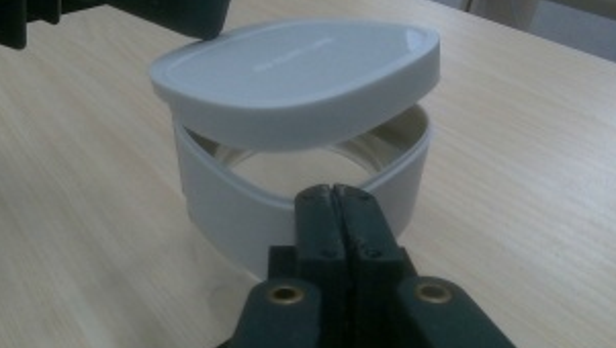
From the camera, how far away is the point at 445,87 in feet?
1.24

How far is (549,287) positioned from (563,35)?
2.31 meters

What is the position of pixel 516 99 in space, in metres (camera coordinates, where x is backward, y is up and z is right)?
(-0.369, 0.060, 0.169)

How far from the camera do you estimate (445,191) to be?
0.915 ft

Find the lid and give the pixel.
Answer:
(297,72)

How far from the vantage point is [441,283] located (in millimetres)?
73

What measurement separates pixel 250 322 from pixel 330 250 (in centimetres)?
2.2

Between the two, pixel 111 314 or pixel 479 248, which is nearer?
pixel 111 314

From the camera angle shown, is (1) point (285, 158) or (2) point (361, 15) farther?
(2) point (361, 15)

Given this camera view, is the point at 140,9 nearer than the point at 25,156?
Yes

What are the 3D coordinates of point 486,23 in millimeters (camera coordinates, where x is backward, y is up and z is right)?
(-490, 161, 190)

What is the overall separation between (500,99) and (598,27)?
211.9cm

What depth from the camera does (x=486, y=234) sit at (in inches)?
9.96

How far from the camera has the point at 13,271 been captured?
0.707 feet

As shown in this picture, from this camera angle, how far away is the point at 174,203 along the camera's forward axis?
0.847 ft

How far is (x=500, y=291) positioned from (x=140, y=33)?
38.2cm

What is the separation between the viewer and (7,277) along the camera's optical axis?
212 millimetres

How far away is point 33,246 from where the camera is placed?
22.8 centimetres
